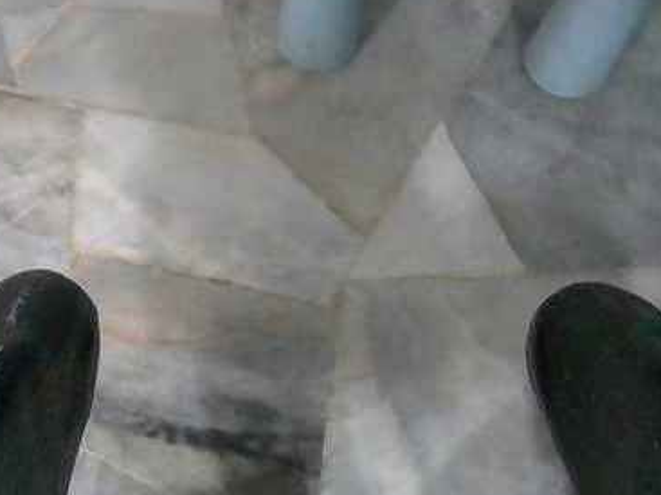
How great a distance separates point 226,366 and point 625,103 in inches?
19.75

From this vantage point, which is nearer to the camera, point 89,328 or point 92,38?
point 89,328

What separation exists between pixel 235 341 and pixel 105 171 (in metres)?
0.228

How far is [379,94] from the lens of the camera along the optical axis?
790 millimetres

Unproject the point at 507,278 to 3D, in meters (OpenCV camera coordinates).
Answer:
(0.174, 0.031, 0.746)

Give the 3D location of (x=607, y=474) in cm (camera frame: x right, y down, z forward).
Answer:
(3.2, 2.6, 8.7)

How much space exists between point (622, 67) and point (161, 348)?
0.570 meters

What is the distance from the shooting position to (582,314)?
9.6 centimetres

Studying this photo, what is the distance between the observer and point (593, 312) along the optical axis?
0.094 m

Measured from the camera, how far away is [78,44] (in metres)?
0.795

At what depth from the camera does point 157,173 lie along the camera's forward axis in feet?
2.481

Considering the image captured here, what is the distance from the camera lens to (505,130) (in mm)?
786

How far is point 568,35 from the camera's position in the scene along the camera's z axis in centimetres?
72.2

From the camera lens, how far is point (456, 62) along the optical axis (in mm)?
804

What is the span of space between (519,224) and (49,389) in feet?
2.358

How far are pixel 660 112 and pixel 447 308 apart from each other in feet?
1.033

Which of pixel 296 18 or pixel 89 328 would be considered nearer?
pixel 89 328

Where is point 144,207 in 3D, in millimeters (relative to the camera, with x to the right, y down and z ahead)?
(-193, -41, 745)

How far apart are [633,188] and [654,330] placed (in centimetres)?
74.7

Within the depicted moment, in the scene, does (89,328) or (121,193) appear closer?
(89,328)

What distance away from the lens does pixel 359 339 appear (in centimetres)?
72.0
